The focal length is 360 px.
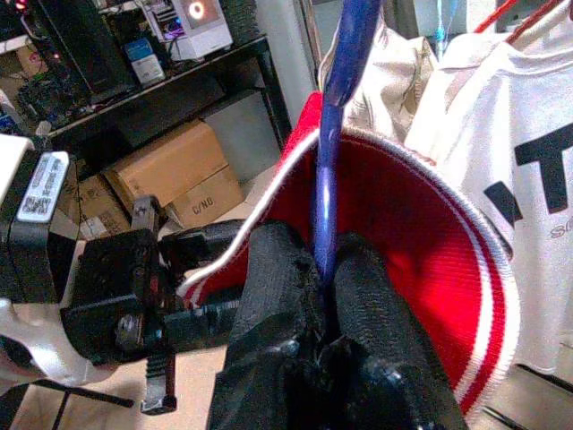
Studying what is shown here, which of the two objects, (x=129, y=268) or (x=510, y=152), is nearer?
(x=129, y=268)

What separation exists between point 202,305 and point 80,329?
0.162ft

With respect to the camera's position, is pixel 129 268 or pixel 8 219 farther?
pixel 129 268

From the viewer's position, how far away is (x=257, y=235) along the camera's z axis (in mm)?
85

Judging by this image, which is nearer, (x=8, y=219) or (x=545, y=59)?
(x=8, y=219)

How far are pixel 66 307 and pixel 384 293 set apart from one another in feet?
0.423

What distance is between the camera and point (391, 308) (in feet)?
0.211

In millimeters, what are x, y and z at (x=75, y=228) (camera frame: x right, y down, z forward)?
(-91, 8, 156)

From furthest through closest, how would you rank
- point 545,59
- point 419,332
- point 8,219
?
point 545,59
point 8,219
point 419,332

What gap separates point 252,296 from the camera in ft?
0.221

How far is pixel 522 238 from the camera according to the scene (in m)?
0.445

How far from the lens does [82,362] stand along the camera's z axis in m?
0.151

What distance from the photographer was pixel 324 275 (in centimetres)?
7.4

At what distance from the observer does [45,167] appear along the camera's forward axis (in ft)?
0.420

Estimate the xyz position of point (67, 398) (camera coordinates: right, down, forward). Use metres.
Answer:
(-0.617, 0.527, 1.019)

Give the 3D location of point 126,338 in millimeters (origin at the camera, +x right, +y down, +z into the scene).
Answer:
(-65, 52, 147)

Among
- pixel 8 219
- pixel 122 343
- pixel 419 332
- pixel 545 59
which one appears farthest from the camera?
pixel 545 59

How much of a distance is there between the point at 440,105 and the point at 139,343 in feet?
1.272

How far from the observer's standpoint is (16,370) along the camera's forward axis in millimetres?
148

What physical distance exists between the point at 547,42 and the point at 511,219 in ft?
0.633

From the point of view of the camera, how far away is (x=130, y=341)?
0.482ft

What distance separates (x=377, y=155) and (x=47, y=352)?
14.2 cm
